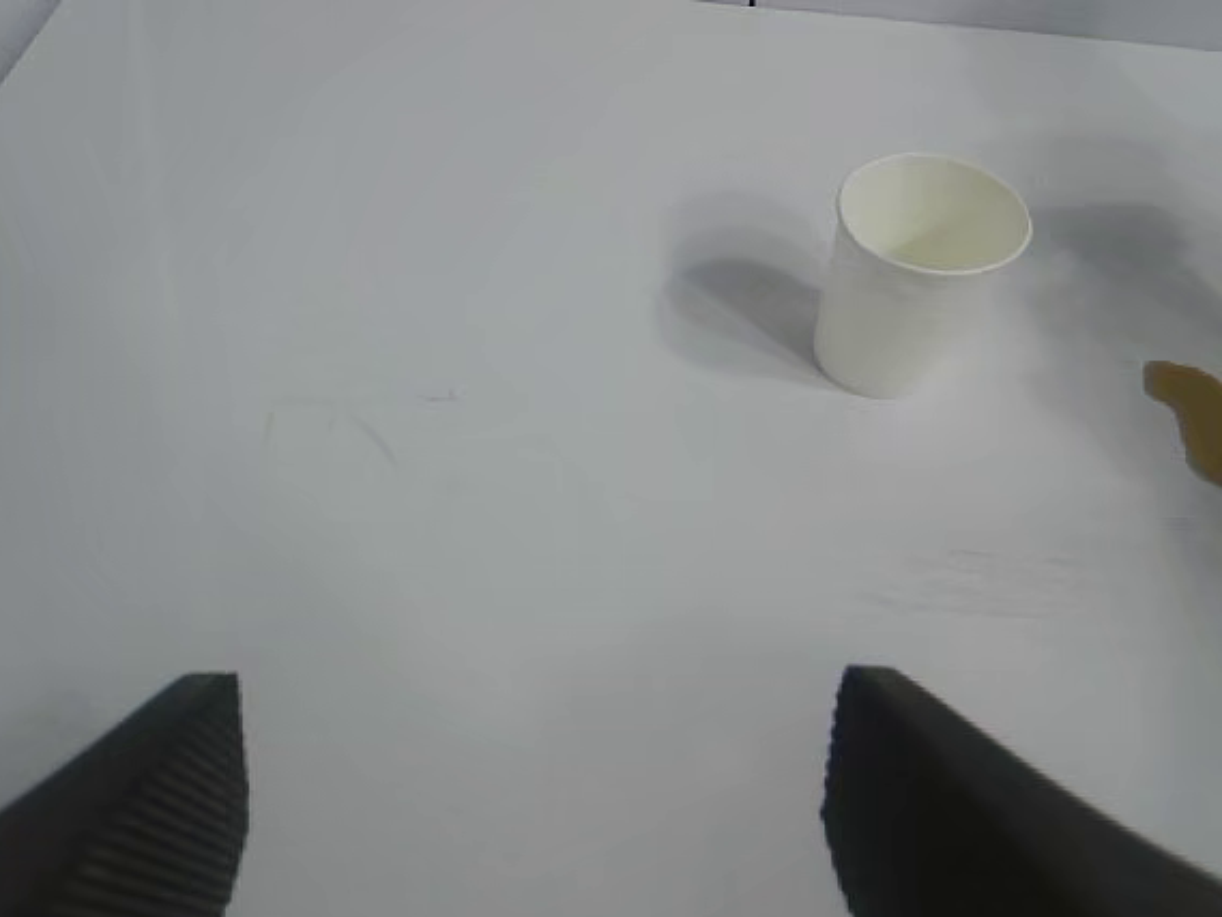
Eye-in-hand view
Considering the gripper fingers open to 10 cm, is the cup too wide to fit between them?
no

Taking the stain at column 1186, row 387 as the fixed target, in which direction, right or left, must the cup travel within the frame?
right

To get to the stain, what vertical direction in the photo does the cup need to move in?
down

